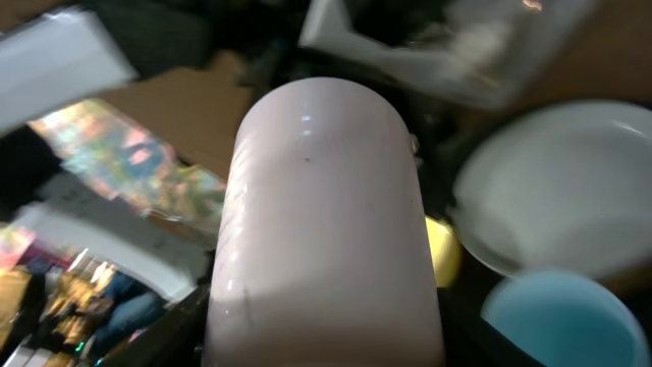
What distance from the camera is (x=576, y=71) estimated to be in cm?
37.8

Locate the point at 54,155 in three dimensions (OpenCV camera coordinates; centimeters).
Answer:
(-29.3, -3.0, 35.7)

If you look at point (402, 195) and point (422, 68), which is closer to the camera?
point (402, 195)

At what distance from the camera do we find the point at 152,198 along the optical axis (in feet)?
10.138

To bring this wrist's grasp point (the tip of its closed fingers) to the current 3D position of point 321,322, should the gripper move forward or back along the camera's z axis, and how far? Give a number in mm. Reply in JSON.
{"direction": "back", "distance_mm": 31}

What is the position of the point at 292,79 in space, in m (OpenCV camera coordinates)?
(-0.015, -0.051, 0.163)

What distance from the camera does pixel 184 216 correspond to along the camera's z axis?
125.48 inches

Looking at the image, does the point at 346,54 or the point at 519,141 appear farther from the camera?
the point at 519,141

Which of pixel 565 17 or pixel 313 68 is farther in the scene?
pixel 565 17

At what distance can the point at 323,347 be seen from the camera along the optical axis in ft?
0.205

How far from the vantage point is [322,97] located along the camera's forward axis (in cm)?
9.8

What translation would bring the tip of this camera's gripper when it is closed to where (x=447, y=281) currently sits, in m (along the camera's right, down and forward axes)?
(0.130, 0.069, 0.249)

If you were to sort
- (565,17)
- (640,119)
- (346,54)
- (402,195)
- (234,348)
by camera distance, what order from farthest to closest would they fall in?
(565,17) > (640,119) > (346,54) > (402,195) > (234,348)

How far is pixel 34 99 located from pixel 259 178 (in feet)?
0.895

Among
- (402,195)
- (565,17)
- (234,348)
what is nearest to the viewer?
(234,348)

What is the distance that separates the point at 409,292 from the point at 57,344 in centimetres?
195.6

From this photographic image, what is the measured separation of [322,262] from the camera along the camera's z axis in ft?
0.231

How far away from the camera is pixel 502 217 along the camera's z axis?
343 millimetres

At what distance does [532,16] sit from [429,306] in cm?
47.9

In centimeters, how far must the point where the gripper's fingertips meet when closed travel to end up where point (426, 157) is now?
12.3

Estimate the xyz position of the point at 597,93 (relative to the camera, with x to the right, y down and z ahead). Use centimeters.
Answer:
(28.9, -9.4, 34.4)

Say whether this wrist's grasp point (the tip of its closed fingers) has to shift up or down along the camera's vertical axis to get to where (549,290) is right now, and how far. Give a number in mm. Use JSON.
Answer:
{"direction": "down", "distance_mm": 34}

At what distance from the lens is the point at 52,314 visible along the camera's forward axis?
1504 mm

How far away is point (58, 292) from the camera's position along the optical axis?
1623 millimetres

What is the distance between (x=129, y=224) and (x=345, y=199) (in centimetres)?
38.9

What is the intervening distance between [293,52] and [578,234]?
28.3 cm

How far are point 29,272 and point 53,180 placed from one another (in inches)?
73.76
